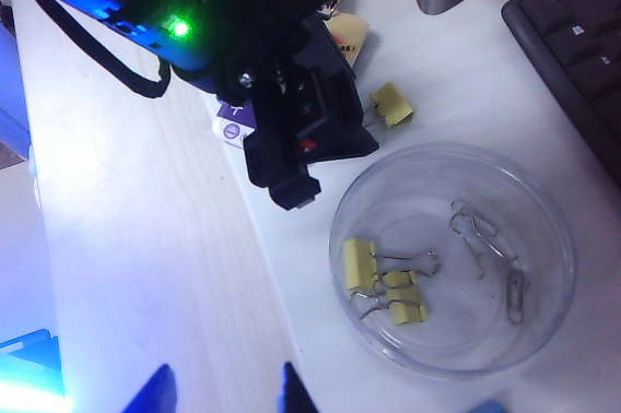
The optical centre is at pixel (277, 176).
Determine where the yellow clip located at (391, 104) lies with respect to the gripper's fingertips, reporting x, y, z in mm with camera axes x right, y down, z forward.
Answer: [78, -81, 204]
